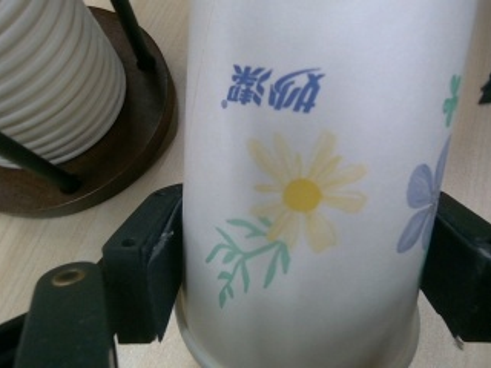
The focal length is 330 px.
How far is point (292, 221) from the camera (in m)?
0.06
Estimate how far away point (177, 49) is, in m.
0.17
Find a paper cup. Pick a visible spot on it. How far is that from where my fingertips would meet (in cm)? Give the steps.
Where the fingertips would meet: at (291, 206), depth ≈ 11.4 cm
Paper cup: at (324, 80), depth ≈ 4.9 cm
Ahead = object depth - fingertip depth = 4.9 - 11.4 = -6.5 cm
Right of the fingertips ≈ 0.0 cm
Down from the fingertips ≈ -2.3 cm
Total distance = √(ahead² + right² + down²) = √((-6.5)² + 0.0² + (-2.3)²) = 6.9 cm
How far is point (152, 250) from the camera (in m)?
0.07
